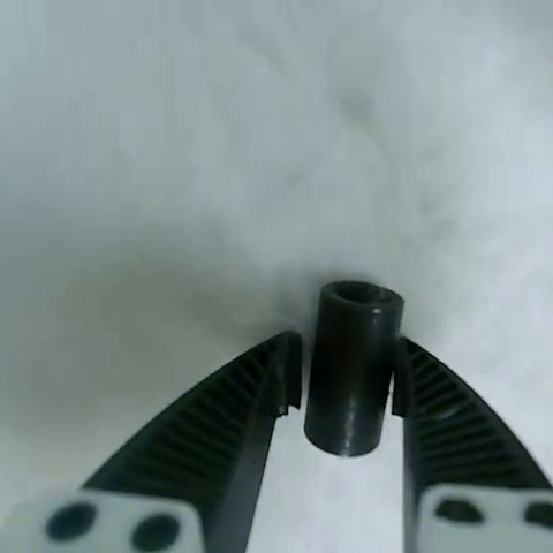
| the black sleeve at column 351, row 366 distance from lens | 11.3 cm |
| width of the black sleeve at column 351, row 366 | 1.9 cm |
